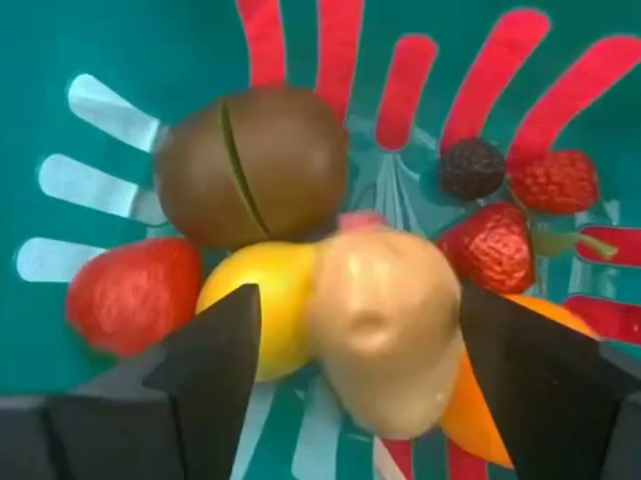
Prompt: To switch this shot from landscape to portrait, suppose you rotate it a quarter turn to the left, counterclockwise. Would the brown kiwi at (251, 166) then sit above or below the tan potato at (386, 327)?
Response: below

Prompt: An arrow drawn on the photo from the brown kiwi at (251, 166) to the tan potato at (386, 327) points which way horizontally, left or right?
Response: right

